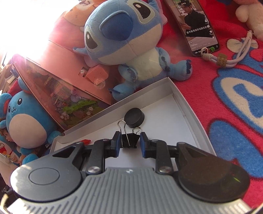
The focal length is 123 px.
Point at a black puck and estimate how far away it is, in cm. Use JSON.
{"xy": [134, 117], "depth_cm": 19.1}
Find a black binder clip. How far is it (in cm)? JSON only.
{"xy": [130, 140], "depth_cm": 15.3}
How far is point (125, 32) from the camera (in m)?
0.151
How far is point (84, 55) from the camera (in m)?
0.243
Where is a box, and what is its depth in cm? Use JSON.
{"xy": [189, 108], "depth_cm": 12.5}
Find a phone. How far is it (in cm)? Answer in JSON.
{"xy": [197, 28], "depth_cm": 19.8}
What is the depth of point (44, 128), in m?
0.275
